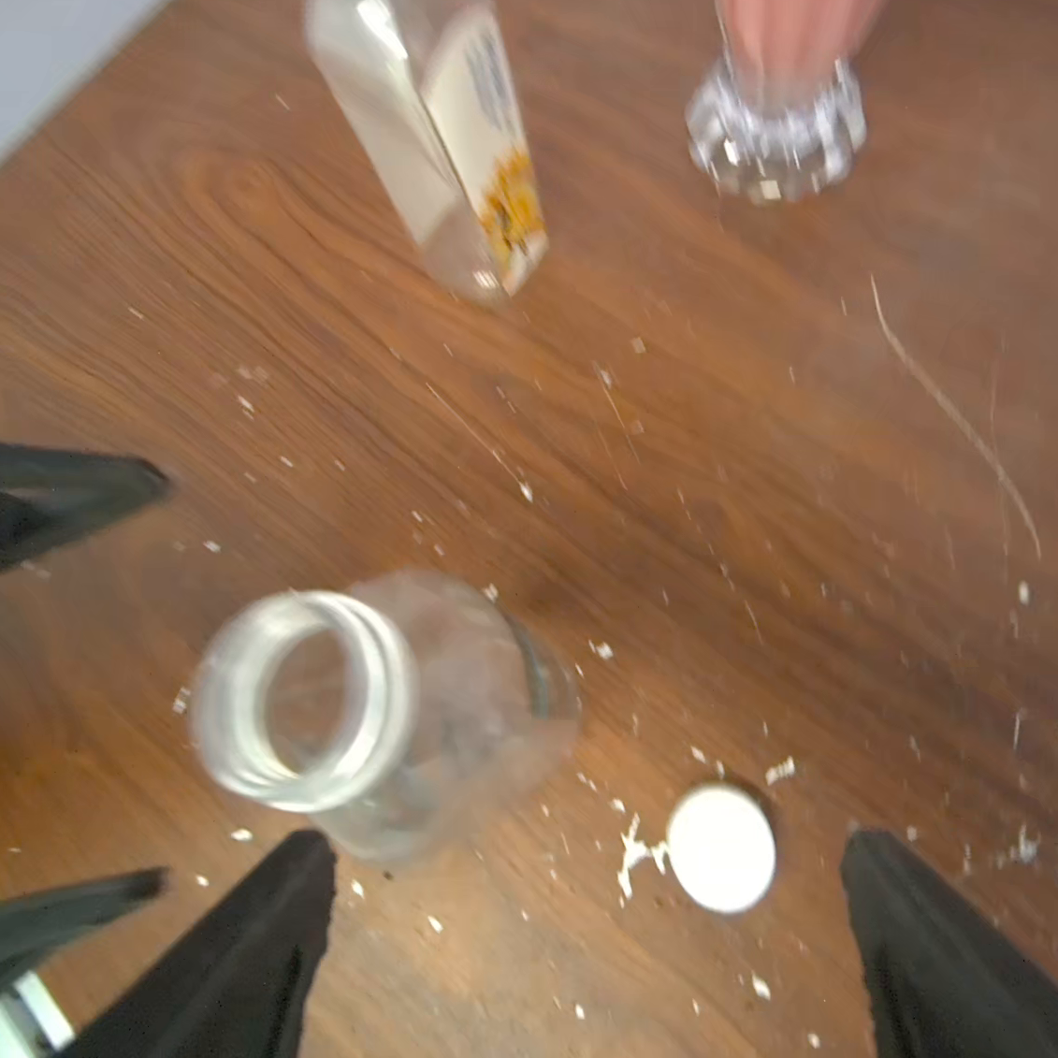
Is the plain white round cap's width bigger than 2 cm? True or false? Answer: True
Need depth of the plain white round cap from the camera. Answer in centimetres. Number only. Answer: 24.8
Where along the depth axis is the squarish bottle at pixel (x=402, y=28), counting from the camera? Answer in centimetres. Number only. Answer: 22.0
